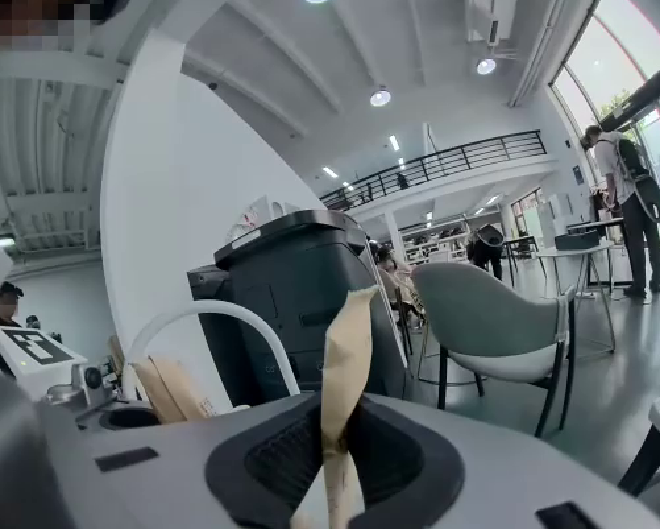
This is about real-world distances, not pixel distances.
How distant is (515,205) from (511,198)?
23.1 centimetres

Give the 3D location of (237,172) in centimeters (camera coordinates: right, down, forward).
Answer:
(-98.4, -100.4, 199.4)

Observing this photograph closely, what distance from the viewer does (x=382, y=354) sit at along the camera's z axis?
606 millimetres

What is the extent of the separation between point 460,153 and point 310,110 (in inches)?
156.15

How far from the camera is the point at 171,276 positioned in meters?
0.54

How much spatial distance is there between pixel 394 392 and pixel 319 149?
6.21 metres

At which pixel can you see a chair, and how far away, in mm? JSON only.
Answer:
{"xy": [495, 318], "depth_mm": 358}

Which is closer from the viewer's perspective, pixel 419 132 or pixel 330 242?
pixel 330 242

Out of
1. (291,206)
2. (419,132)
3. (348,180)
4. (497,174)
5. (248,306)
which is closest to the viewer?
(248,306)

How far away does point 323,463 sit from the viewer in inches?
2.93

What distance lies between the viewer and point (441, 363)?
0.70 meters

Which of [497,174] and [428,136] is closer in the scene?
[497,174]

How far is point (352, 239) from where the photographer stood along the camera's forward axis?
2.164 ft

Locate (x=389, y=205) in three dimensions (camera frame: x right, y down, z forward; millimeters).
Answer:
(1637, -1687, 5411)

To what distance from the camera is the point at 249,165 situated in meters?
2.22

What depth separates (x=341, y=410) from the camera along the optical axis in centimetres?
7.2

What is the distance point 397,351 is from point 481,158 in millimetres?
5925

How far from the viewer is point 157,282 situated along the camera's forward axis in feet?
1.62
